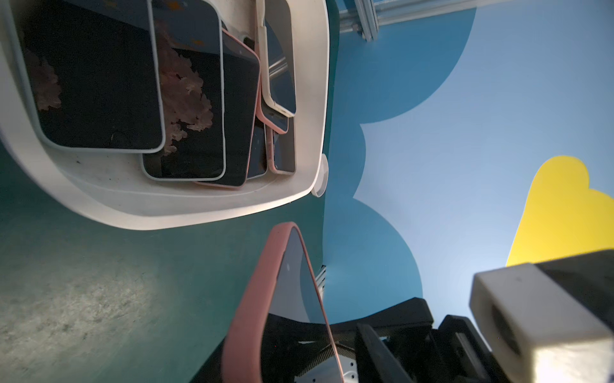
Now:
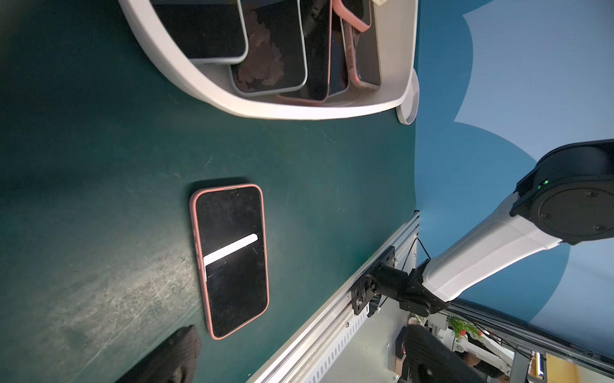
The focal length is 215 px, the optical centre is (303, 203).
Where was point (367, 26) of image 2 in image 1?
[285, 131]
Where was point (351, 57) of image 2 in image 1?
[270, 150]
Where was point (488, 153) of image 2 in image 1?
[375, 226]
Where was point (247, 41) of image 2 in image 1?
[165, 134]
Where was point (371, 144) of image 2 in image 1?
[285, 214]
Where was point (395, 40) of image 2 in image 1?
[308, 140]
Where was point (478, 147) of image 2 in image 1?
[369, 221]
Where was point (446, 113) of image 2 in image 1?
[348, 190]
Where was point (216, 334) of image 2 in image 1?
out of view
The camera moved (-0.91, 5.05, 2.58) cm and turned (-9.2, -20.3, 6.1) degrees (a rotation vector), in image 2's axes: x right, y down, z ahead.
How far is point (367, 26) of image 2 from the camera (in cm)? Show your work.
Match in image 1: (285, 131)
Lens distortion: small, but non-square pixels can throw off triangulation
Depth by eye ≈ 27.1 cm
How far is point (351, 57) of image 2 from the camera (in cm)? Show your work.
Match in image 1: (270, 150)
Lens distortion: small, but non-square pixels can throw off triangulation
Depth by eye ≈ 27.2 cm
